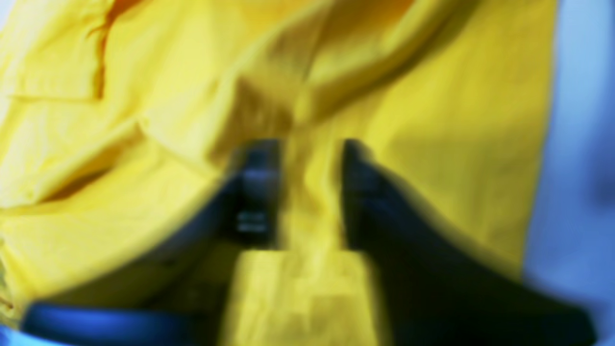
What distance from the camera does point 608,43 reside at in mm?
118

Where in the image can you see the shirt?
[432,96]
